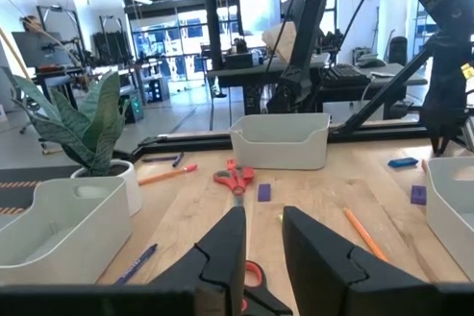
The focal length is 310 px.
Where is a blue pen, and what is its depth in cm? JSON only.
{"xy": [144, 256], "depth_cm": 38.8}
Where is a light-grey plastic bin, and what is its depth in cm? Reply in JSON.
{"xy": [289, 151], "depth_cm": 57.0}
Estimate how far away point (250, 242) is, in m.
0.400
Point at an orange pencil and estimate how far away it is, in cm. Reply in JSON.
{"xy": [352, 218], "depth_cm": 41.9}
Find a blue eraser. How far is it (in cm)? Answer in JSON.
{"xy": [408, 161], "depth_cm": 57.7}
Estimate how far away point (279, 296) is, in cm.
31.0
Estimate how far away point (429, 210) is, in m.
0.382
